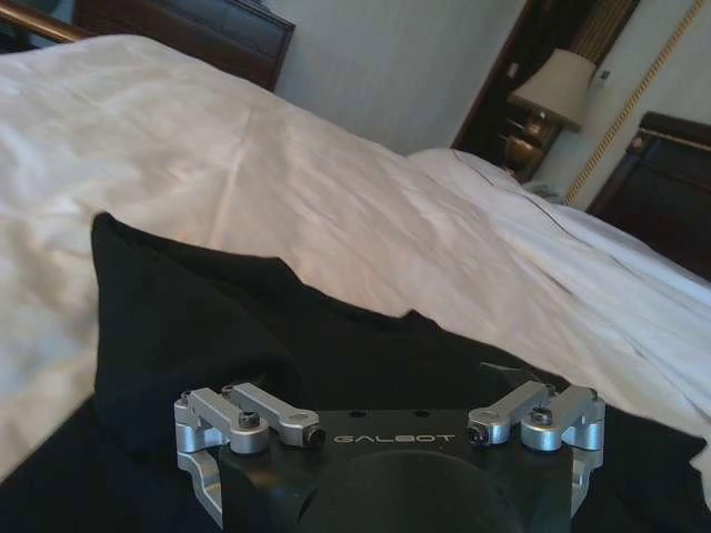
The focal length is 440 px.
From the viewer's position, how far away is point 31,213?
352 millimetres

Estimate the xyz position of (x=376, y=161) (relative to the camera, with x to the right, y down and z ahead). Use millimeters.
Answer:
(51, -303, 1196)

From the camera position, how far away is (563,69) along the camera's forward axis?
2211mm

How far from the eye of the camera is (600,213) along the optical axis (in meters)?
2.09

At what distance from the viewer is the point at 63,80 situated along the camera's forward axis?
66.9 centimetres

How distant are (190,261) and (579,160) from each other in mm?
2467

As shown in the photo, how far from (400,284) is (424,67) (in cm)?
321.7

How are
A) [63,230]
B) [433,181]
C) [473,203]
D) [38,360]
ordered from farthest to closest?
[433,181] → [473,203] → [63,230] → [38,360]

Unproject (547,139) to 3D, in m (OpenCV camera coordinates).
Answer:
(1.059, -0.745, 2.437)

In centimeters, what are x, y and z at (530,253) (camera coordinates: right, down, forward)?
(38.8, -4.3, 98.1)

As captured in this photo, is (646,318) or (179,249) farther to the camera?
(646,318)

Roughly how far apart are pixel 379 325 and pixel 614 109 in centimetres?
238.0

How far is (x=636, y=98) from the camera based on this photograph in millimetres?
2132

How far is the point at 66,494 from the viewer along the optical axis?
0.18 meters

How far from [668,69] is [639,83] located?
0.429ft

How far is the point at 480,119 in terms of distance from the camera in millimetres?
3475

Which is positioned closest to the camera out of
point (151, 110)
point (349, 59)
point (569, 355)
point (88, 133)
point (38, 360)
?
point (38, 360)

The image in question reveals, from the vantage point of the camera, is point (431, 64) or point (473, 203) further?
point (431, 64)

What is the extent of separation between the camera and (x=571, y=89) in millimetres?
2211

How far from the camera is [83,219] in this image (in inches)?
14.42

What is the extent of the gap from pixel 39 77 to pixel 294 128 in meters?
0.55

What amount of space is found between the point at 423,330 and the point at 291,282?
160 millimetres

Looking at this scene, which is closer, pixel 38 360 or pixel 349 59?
pixel 38 360
